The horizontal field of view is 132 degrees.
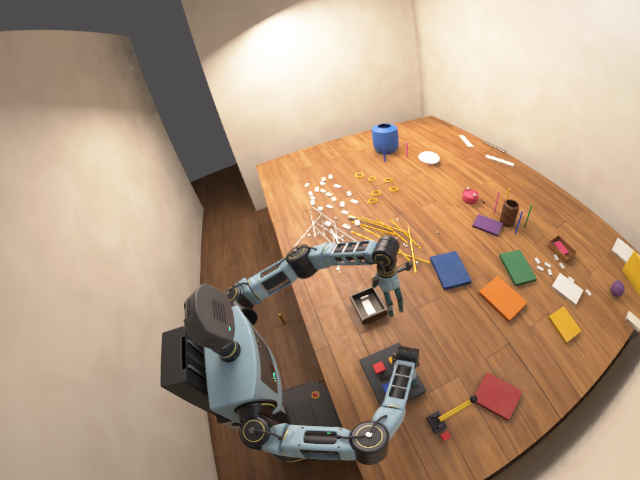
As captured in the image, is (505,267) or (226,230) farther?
(226,230)

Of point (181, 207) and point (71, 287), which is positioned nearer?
point (71, 287)

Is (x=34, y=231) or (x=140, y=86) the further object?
(x=140, y=86)

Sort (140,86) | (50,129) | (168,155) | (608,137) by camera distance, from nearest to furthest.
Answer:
(50,129) → (608,137) → (140,86) → (168,155)

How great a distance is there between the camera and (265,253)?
9.160ft

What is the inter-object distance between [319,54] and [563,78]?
229.6cm

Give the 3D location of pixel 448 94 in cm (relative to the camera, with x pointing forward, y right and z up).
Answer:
(261.5, 144.7, 163.8)

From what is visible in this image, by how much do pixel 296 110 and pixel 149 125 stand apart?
1.617 m

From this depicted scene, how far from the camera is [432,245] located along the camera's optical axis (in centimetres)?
144.5

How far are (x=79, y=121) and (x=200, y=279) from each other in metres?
1.929

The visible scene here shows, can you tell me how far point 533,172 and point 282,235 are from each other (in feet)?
6.669

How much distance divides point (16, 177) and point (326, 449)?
4.882 ft

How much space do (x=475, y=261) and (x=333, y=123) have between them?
233.8cm

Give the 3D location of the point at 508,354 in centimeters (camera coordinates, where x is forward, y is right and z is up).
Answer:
(90.8, 78.4, -47.6)

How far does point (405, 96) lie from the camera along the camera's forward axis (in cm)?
302.4

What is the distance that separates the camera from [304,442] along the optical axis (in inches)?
21.16

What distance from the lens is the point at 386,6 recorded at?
7.388 ft

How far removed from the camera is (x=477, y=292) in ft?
3.825

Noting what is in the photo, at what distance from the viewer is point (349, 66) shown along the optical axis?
263.0 centimetres

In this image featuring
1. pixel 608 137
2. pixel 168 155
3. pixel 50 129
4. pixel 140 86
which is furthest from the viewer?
pixel 168 155

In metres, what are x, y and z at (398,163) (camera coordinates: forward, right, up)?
(2.154, 0.640, 0.623)

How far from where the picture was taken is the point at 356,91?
2.837 metres

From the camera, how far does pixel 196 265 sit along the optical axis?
2.739 meters
